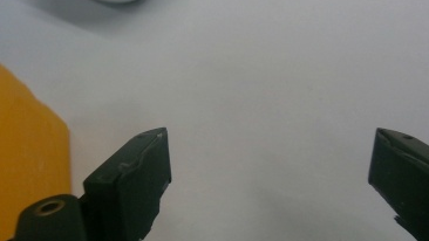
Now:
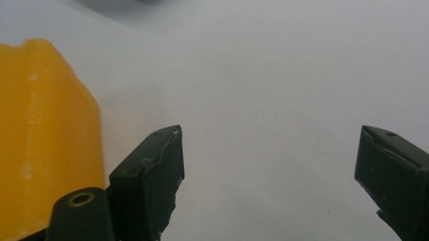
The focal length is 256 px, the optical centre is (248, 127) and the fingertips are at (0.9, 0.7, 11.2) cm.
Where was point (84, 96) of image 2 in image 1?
[46, 118]
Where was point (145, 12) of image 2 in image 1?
[124, 20]
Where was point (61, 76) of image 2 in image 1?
[10, 97]
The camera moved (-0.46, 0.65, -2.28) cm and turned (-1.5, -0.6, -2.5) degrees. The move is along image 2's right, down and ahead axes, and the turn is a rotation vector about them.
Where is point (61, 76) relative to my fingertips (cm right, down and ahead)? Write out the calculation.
Match in image 1: (10, 97)
Lens distortion: small
Corrected for the turn = (10, 97) rotated by (1.5, 0.6, 2.5) degrees = (16, 80)
Parallax in x = 16 − 61 = -45 px
Pixels from centre = 16 − 248 = -232 px
Depth = (focal length × move right − pixels from centre × move ahead) / parallax = (256 × (-0.46) − (-232) × (-2.28)) / (-45) = (-117.76 − 528.96) / (-45) = -646.72 / (-45) = 14.4 cm
Right of the camera = (x − centre x) × depth / focal length = (61 − 248) × 14.4 / 256 = -10.5 cm
Down from the camera = (y − centre y) × depth / focal length = (76 − 127) × 14.4 / 256 = -2.9 cm
Offset = (right, down, depth) − fingertips = (-10.5, -2.9, 14.4) − (0.9, 0.7, 11.2) = (-11.4, -3.6, 3.2) cm
If I closed now, would that point be between the fingertips? no
